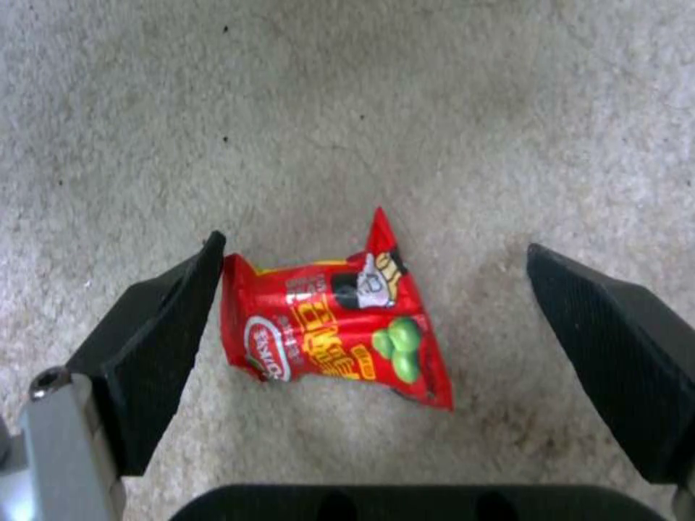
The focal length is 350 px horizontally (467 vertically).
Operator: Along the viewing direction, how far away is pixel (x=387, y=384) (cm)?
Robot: The depth is 12.4 cm.
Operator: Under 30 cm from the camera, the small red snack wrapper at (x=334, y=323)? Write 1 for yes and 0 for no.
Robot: 1
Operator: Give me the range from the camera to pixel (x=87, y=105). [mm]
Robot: It's 168 mm away.
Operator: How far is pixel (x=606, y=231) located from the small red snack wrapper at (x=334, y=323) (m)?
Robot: I get 0.104 m.
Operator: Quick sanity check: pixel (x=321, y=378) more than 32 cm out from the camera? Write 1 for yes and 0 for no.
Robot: 0
